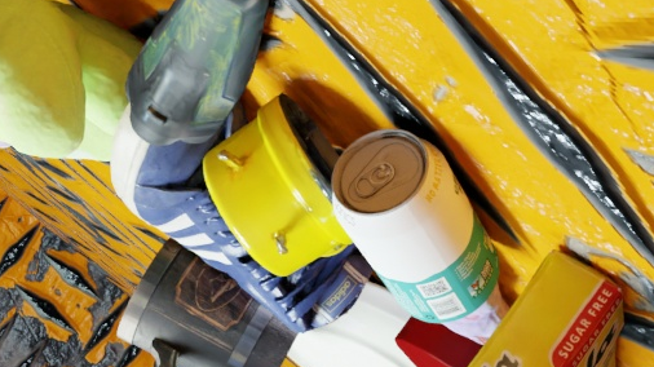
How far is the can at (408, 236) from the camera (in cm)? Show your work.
Endpoints: (362, 137), (485, 342)
Physical size ≈ 11.1 cm
Apparent size = √((485 − 362)² + (342 − 137)²) = 239 px
Focal length ≈ 1190 px
Distance from the camera = focal length × physical size ÷ apparent size = 1190 × 11.1 ÷ 239 = 55.3 cm
